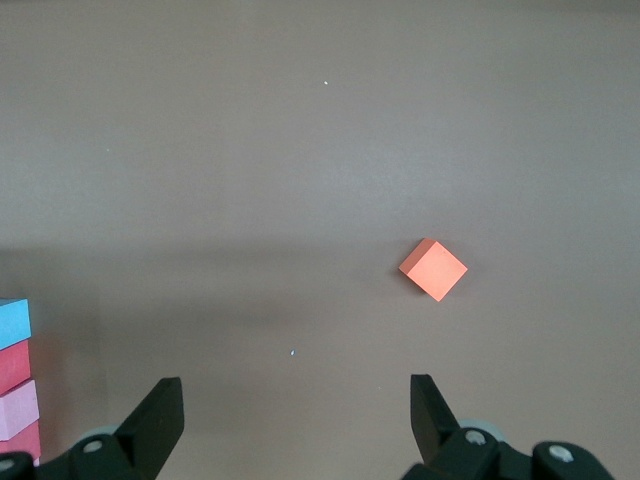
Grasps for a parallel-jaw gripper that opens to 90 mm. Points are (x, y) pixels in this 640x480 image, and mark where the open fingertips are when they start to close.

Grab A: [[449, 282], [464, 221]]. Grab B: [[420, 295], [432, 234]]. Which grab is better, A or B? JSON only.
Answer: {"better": "B", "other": "finger_hits_object"}

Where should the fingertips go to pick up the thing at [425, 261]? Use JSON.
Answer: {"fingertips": [[424, 298], [437, 237]]}

